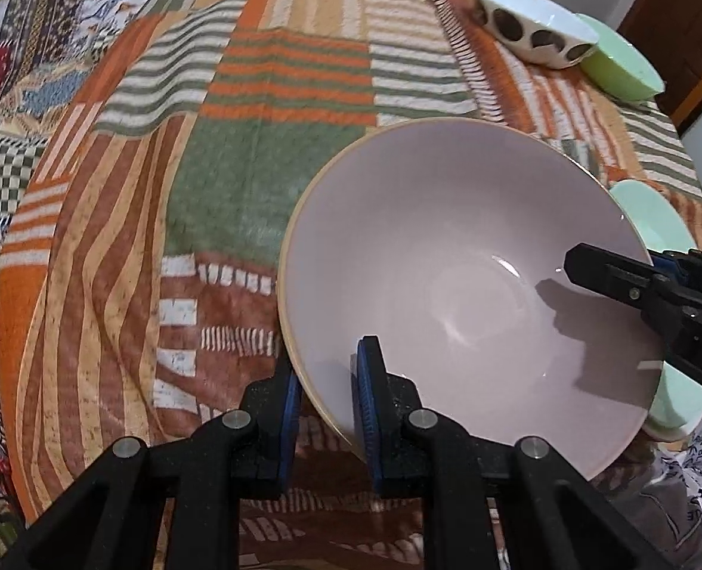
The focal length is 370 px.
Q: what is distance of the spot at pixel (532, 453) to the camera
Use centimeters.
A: 6.7
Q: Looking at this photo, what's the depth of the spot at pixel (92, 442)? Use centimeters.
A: 12.6
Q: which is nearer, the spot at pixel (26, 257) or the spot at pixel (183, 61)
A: spot at pixel (26, 257)
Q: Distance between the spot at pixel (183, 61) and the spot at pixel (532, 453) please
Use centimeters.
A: 31.9
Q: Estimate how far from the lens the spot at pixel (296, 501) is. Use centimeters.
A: 13.2
